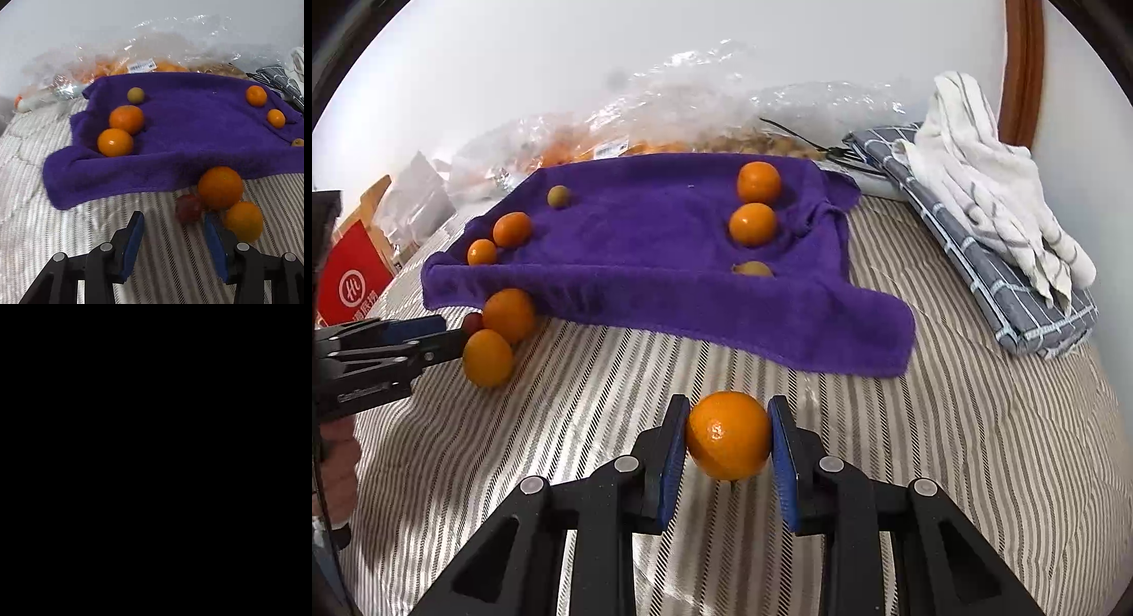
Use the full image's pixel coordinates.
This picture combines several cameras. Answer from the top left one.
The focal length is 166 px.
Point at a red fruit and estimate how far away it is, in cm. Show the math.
Position in the image: (189, 208)
Endpoints: (183, 195), (193, 223)
Span in the image = sqrt((193 - 183)^2 + (223 - 195)^2) = 30 px
Physical span ≈ 2.3 cm
Depth = focal length * physical span / span in the image = 166 * 2.3 / 30 = 12.7 cm
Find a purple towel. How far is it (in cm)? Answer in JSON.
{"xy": [190, 137], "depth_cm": 19.3}
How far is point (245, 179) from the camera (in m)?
0.17
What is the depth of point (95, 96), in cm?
18.9
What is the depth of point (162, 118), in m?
0.21
